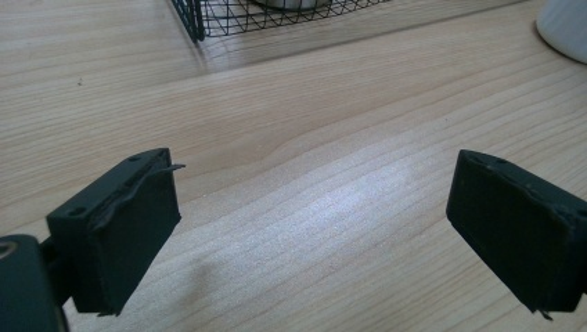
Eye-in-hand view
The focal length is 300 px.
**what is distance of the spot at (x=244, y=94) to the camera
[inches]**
The spot at (x=244, y=94) sits about 7.1 inches away.

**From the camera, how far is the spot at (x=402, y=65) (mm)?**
214 millimeters.

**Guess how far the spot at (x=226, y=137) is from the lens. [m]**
Around 0.163 meters.

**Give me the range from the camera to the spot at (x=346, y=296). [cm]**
Its depth is about 12.7 centimeters.

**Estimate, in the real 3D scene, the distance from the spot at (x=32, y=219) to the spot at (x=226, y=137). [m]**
Somewhere around 0.092 meters.

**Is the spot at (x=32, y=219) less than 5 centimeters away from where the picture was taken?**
no

